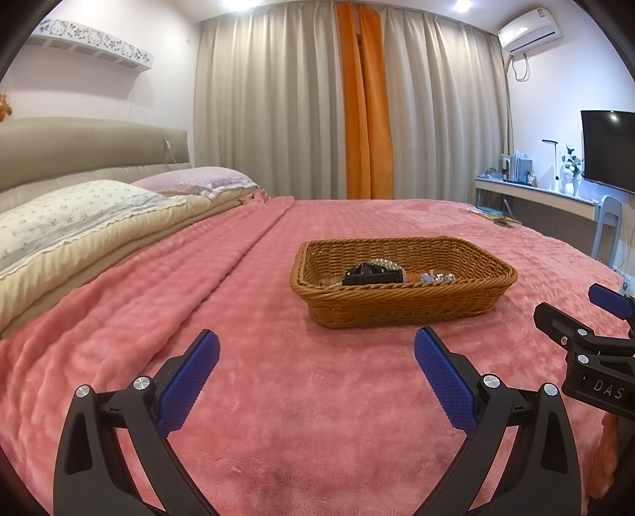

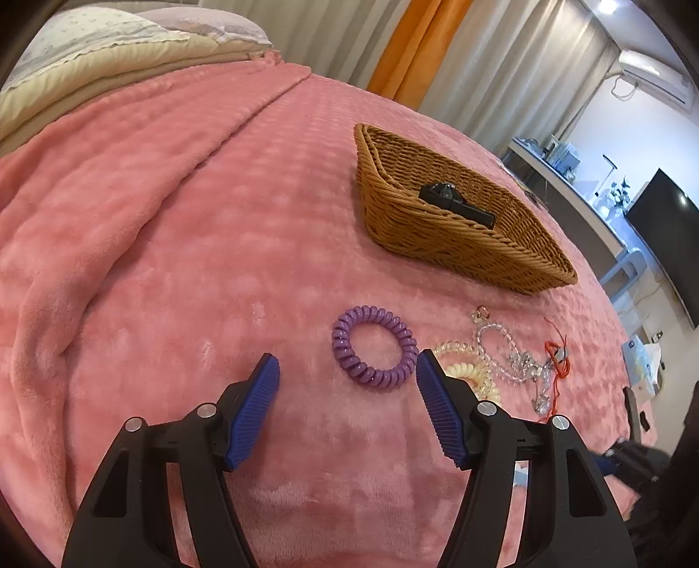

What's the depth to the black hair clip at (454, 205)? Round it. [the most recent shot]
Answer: 19 cm
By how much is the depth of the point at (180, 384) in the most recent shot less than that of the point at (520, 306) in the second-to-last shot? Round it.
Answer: 16 cm
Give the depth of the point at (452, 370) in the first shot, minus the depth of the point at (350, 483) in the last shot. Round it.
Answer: -3 cm
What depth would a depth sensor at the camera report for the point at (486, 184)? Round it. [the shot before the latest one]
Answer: 170 cm
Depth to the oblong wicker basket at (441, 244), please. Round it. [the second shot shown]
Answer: 20 cm
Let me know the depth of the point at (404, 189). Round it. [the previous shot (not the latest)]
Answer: 200 cm
